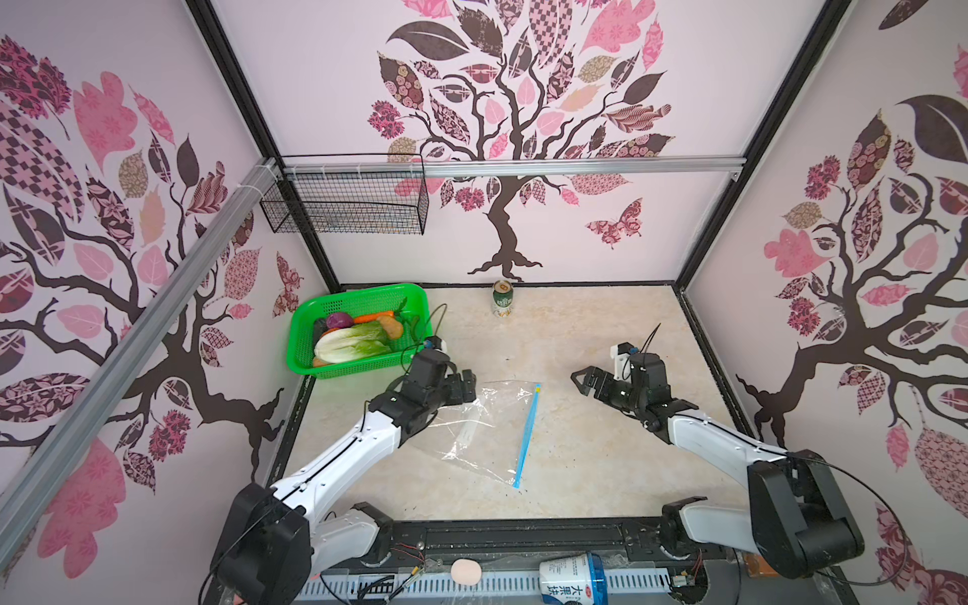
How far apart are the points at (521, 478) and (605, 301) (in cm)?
63.0
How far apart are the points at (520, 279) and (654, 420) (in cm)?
71.3
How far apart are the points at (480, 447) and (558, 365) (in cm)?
31.8
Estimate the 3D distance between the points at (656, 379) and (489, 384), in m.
0.450
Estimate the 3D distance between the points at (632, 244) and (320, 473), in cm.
106.5
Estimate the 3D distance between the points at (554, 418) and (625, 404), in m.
0.223
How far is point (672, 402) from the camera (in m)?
0.679
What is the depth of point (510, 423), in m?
0.924
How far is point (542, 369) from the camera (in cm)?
103.5
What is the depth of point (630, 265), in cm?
123.8
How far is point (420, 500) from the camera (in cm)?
82.3
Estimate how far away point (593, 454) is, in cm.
88.5
